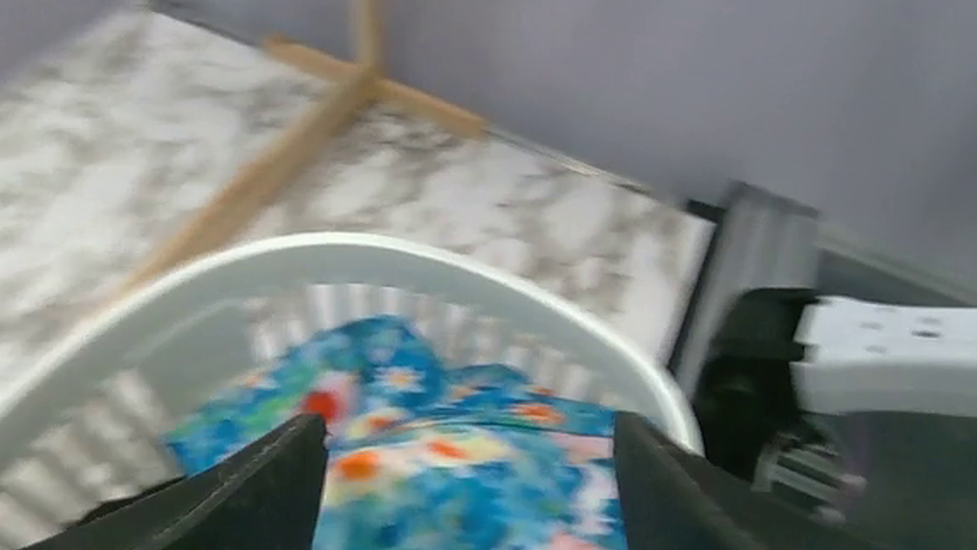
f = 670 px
Question for the scene: gripper goes 59 millimeters ahead in its facing direction — is the basket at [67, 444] still beyond it? (yes/no)
Yes.
Exercise: find the lateral displacement from the fingertips to the basket.
233 millimeters to the left.
How far off is the floral garment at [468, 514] from the hand's fingertips?
125 millimeters.
